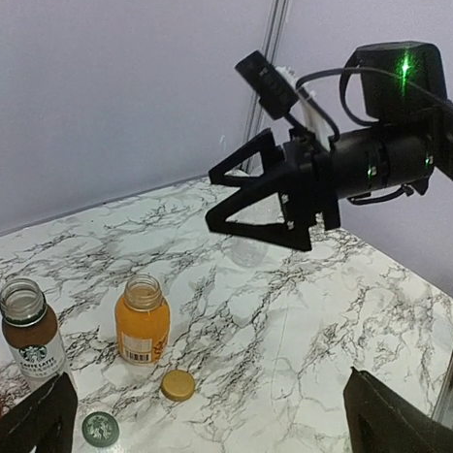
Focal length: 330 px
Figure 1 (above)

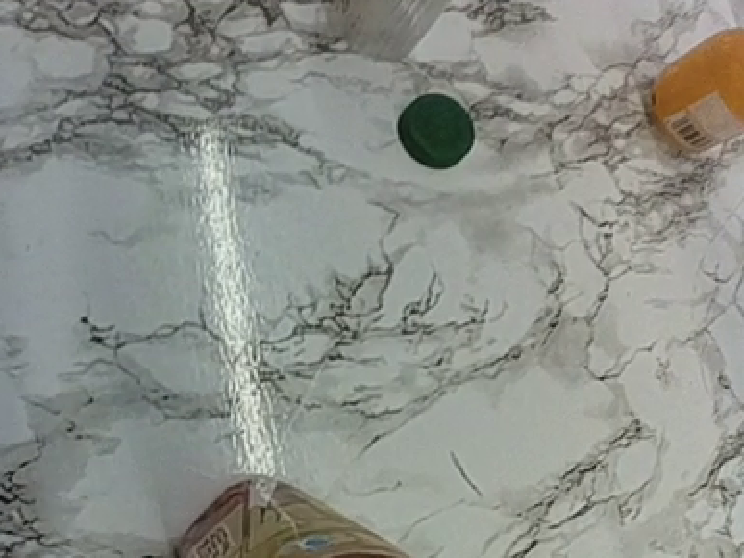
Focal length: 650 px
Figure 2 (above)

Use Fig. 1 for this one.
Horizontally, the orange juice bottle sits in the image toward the left.
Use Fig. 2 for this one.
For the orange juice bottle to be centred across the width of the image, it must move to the left.
